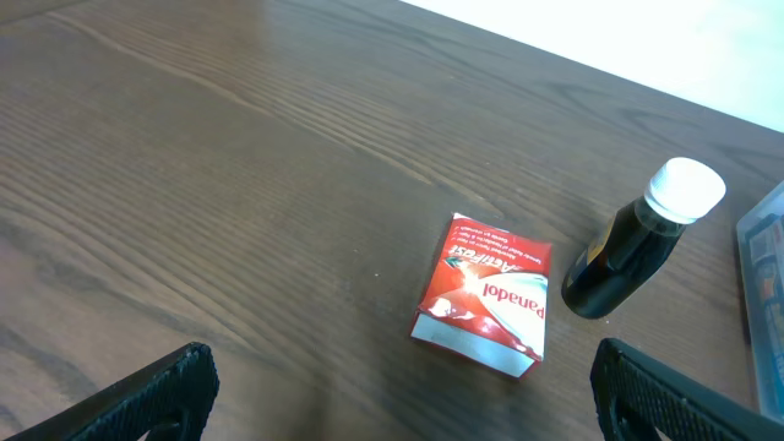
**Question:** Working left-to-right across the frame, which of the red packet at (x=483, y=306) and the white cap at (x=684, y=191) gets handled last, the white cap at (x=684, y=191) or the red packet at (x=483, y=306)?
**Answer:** The white cap

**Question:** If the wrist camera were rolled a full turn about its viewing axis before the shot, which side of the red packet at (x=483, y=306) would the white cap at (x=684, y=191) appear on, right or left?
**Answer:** Right

